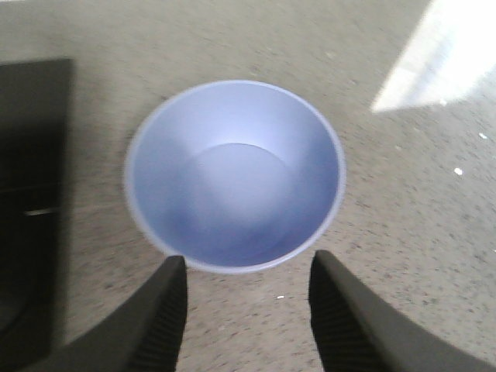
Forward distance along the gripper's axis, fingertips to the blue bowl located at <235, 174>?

Approx. 208mm.

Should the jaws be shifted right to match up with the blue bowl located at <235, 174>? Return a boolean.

False

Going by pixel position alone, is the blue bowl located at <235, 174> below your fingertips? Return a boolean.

False.

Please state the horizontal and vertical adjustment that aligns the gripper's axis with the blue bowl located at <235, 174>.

Left by 11mm, down by 41mm.

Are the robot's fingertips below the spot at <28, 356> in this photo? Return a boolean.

False.

